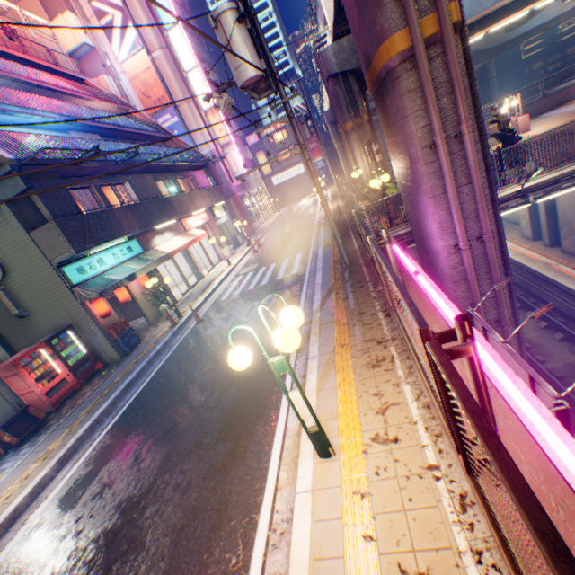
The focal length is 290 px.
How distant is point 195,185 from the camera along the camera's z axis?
2580 cm

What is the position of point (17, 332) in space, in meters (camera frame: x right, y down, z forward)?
(-10.84, 1.82, 11.55)

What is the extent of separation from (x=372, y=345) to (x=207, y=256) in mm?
18113

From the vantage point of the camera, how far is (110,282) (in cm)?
1142

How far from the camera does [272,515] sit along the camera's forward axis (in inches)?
146

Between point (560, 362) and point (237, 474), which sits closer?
point (237, 474)

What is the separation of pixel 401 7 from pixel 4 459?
47.7ft

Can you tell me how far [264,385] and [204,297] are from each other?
9.49 metres

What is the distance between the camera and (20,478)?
665 centimetres

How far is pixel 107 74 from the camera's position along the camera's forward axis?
26562mm

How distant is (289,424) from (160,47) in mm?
33180

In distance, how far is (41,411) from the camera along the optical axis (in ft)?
29.4

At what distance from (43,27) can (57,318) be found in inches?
365

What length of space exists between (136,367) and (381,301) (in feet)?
27.8

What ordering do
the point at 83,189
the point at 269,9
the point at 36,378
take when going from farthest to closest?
the point at 269,9 → the point at 83,189 → the point at 36,378

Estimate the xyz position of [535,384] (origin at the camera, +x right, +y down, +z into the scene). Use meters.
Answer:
(3.58, 1.39, 4.15)

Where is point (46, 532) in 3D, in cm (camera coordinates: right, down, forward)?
(-428, 434, 510)

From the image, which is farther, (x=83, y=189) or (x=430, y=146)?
(x=83, y=189)

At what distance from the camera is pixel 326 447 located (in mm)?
3801

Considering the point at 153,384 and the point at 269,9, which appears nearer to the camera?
the point at 153,384

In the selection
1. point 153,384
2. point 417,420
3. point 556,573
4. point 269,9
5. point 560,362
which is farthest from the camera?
point 269,9

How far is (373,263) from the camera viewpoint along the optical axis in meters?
6.29

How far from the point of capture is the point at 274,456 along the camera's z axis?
450 cm
